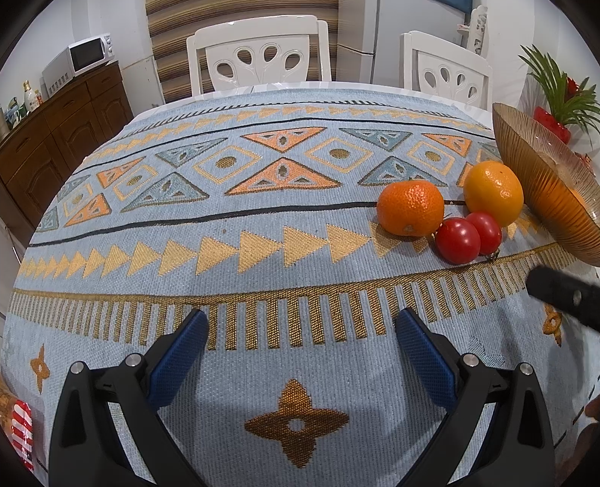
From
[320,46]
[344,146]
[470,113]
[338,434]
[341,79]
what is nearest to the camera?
[338,434]

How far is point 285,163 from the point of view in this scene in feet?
0.62

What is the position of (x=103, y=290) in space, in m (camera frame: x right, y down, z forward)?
(-0.135, 0.031, 0.116)

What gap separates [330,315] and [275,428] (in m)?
0.06

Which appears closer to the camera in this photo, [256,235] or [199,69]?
[256,235]

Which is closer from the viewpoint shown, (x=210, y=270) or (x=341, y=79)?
(x=210, y=270)

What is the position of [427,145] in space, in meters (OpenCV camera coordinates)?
(0.139, -0.108, 0.213)

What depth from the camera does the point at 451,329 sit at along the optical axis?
0.340ft

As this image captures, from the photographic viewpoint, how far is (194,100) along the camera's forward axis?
14.65 inches

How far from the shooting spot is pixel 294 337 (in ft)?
0.35

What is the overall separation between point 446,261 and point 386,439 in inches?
4.37

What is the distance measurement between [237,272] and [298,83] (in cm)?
42.9

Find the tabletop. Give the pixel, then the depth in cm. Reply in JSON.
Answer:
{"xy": [262, 262], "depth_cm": 13.2}

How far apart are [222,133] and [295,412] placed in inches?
9.95

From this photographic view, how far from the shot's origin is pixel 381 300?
117 mm

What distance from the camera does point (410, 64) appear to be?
1.428 ft

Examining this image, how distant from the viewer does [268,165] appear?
0.613 feet

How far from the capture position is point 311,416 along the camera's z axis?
0.08 meters
